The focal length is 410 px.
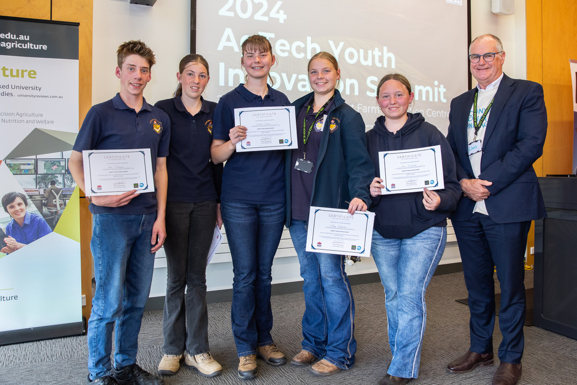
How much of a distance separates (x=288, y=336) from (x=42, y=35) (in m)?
2.58

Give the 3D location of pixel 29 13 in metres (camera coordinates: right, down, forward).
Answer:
(-1.79, -1.23, 2.83)

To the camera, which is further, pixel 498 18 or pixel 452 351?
pixel 498 18

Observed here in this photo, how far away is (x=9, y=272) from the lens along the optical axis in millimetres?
2655

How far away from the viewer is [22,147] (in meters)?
2.69

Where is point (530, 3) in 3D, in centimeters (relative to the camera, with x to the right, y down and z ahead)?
(282, -220, 471)

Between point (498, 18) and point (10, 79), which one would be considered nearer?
point (10, 79)

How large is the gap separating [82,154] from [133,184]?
25 cm

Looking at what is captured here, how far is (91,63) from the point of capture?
2.96m

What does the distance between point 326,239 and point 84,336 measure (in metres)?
1.90

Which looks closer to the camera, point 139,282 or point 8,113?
point 139,282

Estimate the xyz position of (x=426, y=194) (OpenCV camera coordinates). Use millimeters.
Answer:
(641, 10, 1900)

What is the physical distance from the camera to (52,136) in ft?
9.03

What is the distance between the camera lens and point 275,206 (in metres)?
2.12

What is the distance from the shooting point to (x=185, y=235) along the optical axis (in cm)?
213

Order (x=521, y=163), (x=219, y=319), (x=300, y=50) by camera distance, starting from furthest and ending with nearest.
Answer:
(x=300, y=50)
(x=219, y=319)
(x=521, y=163)

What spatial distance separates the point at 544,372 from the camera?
2251 mm

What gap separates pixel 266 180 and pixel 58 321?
5.97 ft

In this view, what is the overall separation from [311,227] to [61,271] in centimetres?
184

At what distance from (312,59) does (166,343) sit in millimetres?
1707

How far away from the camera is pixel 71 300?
279 centimetres

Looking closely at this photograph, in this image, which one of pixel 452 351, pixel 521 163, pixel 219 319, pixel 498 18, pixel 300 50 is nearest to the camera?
pixel 521 163

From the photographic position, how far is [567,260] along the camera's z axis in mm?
2708
